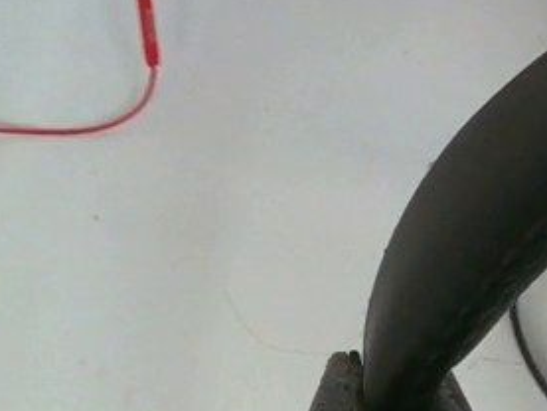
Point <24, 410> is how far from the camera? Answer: 486 millimeters
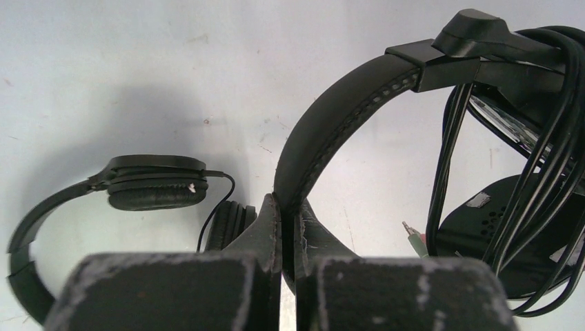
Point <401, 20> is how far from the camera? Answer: 310 millimeters
